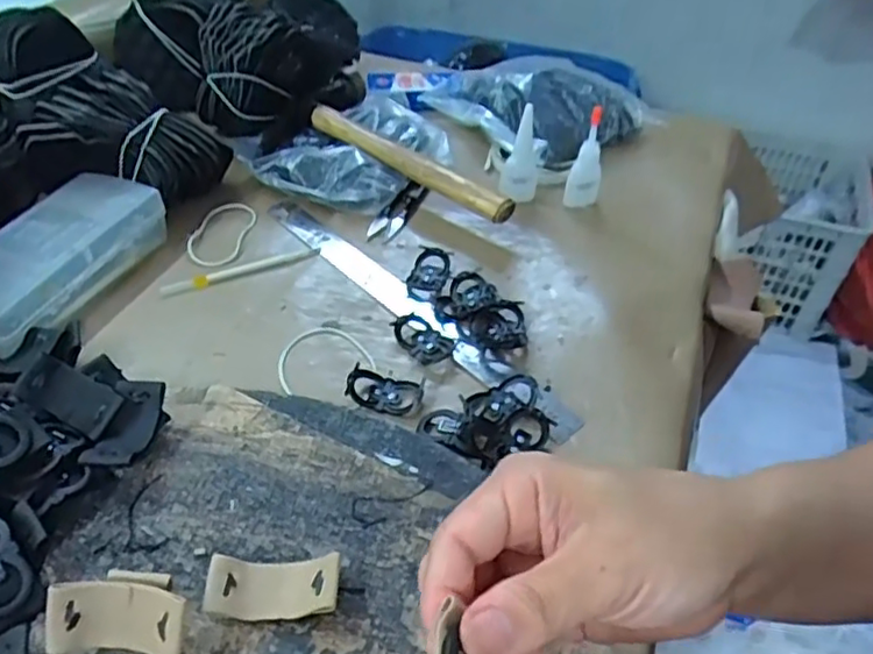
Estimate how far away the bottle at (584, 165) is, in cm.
59.9
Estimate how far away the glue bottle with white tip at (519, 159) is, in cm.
60.1
